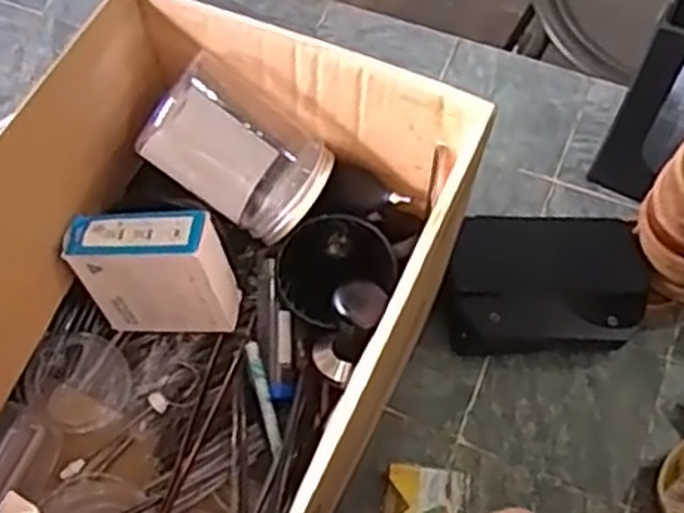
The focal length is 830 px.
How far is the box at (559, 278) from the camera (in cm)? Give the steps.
Edges: (443, 286), (649, 286)
Actual span ≈ 18.6 cm
Span in the image = 649 − 443 = 206 px
Depth = focal length × actual span / span in the image = 830 × 18.6 / 206 = 74.9 cm
